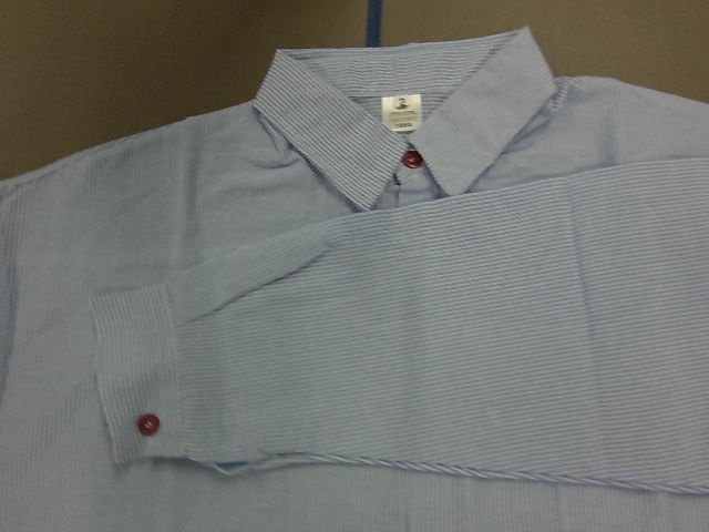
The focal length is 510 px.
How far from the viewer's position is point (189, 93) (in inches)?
13.62

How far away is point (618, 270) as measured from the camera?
0.310 m

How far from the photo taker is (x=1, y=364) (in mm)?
313

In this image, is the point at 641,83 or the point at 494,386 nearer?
the point at 494,386

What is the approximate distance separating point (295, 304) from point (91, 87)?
20.8 cm

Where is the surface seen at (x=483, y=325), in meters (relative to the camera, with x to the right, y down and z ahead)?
(0.076, 0.036, 0.307)

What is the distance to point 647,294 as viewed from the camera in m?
0.307

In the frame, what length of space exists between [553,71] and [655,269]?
143 millimetres

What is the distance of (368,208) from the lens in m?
0.318

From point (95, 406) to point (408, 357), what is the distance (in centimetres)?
18.9

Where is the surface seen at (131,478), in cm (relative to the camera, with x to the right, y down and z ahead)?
(-13.0, 12.3, 29.5)

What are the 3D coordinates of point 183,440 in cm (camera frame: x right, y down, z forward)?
(-10.0, 10.2, 29.7)

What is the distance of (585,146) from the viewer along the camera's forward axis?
0.327 metres

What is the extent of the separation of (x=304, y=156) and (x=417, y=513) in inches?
8.77

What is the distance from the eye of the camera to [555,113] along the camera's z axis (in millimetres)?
332

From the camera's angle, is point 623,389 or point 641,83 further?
point 641,83

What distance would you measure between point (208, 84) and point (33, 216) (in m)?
0.143

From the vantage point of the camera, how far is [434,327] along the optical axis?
0.307 m

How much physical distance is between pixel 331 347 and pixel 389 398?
0.045 m

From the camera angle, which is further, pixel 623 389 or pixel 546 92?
pixel 546 92

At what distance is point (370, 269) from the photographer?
0.314m
